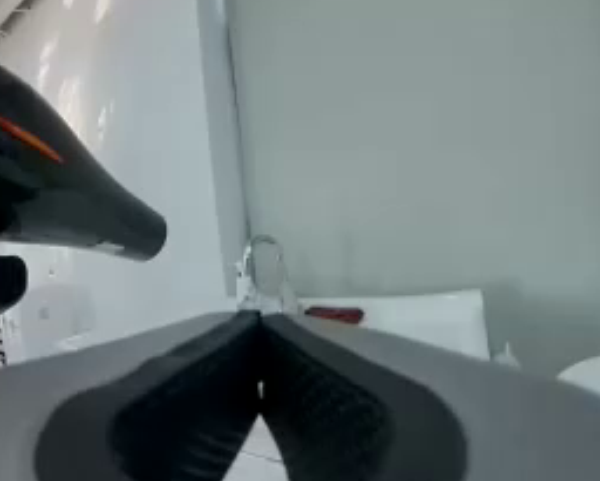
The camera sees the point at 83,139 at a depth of 61 in.
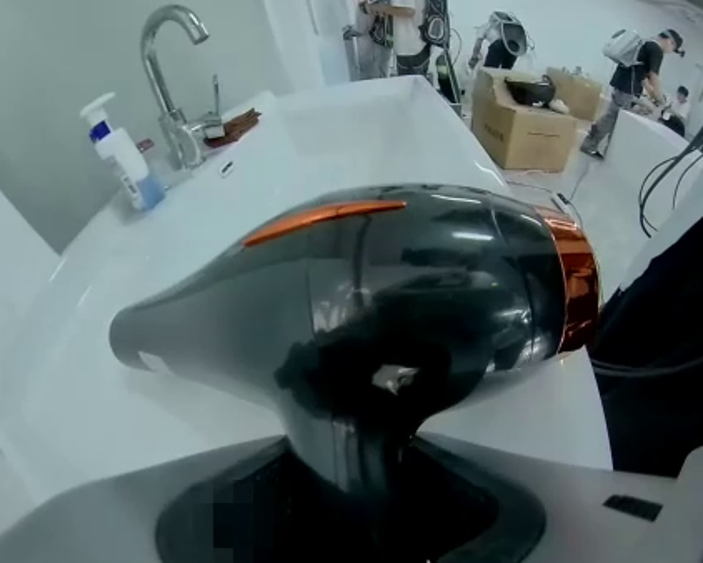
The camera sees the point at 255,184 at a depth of 19 in.
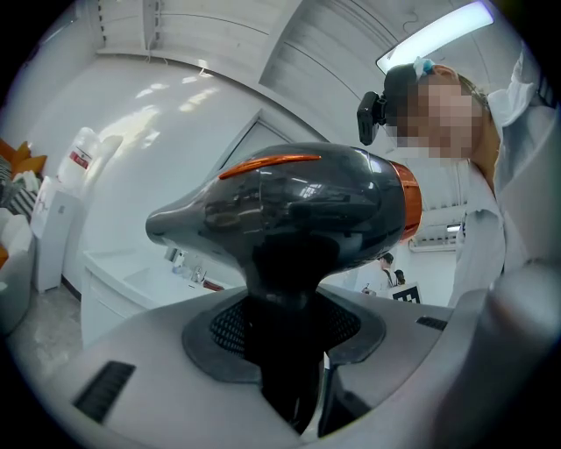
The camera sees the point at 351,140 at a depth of 63 in.
